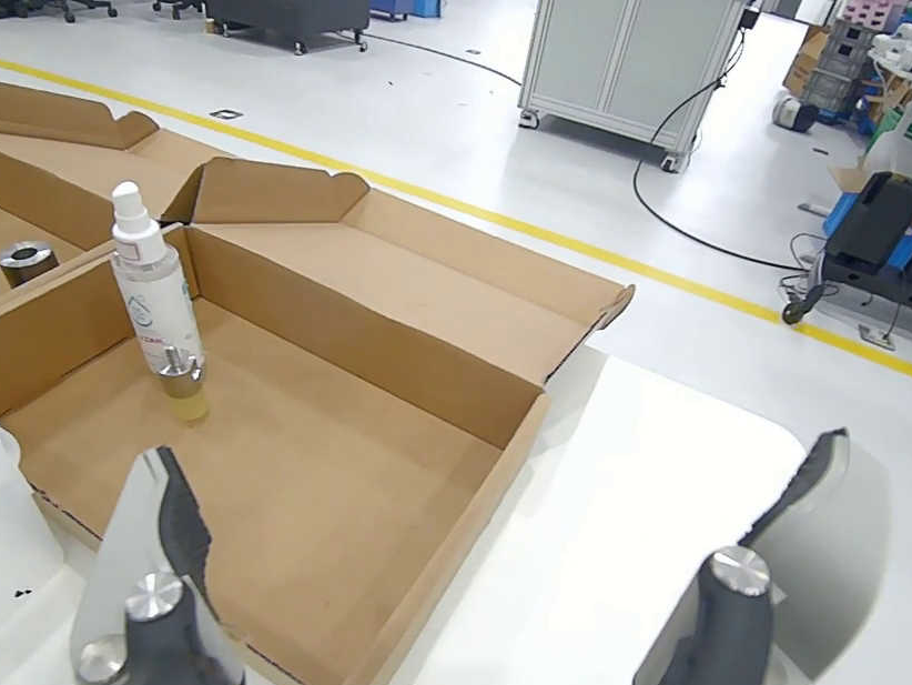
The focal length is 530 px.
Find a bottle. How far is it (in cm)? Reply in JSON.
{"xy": [147, 265], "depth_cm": 33.0}
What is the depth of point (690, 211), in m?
2.339
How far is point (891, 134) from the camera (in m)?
2.059
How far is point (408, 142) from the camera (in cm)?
241.5
